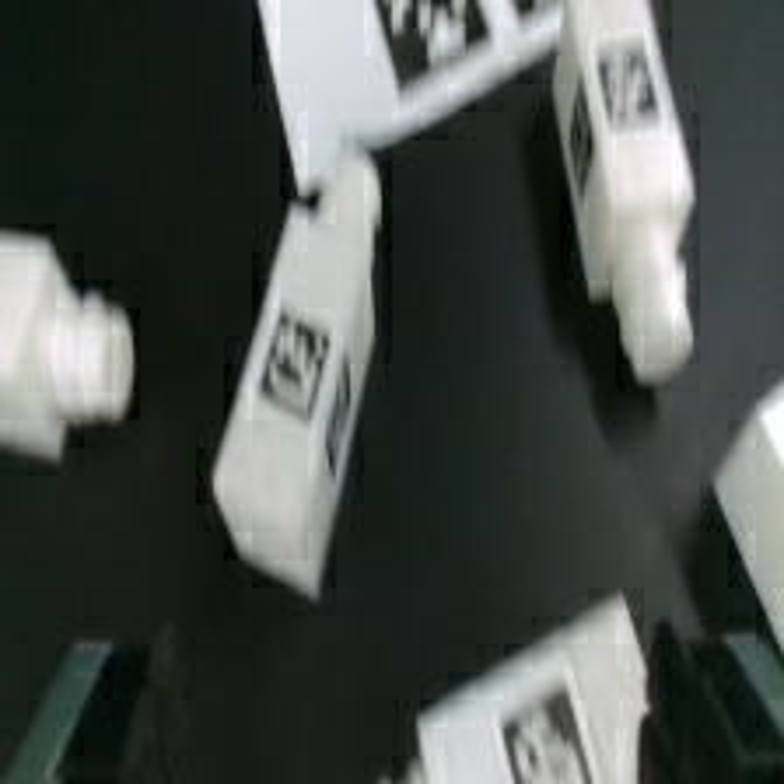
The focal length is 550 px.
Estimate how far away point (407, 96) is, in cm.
25.3
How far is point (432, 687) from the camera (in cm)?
18.0
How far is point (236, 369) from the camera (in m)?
0.218
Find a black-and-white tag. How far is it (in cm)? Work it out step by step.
Location: (299, 355)
Edge pixels: (266, 358), (321, 372)
Apparent span = √((321 - 266)² + (372 - 358)²) = 57 px
True span ≈ 1.8 cm
Distance = focal length × true span / apparent span = 550 × 1.8 / 57 = 17.4 cm
